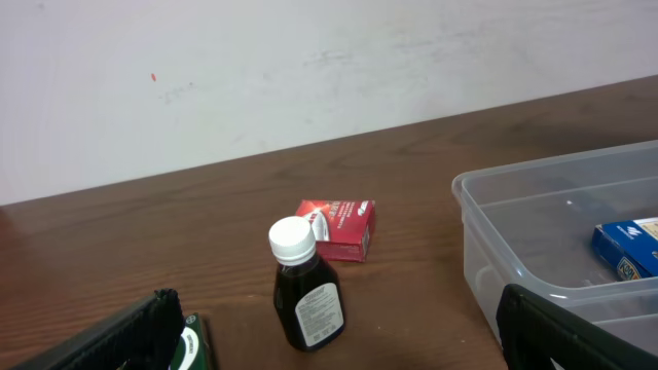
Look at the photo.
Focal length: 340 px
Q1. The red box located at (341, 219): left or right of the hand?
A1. The red box located at (341, 219)? right.

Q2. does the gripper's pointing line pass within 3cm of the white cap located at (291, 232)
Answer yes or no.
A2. No.

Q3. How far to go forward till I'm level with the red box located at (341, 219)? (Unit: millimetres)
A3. Something like 228mm.

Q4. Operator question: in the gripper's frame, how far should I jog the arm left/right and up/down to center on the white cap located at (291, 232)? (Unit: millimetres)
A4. Go 26mm to the left and 53mm down.

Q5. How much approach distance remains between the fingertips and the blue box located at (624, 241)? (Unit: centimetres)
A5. 14.9cm forward.

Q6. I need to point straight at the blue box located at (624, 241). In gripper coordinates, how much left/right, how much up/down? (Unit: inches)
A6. Move 9.3in to the right and 3.3in down.

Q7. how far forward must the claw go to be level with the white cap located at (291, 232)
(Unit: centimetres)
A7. Roughly 11.4cm ahead of the tips.

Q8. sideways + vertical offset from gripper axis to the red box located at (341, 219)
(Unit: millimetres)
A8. You'd move 11mm to the right and 113mm down.

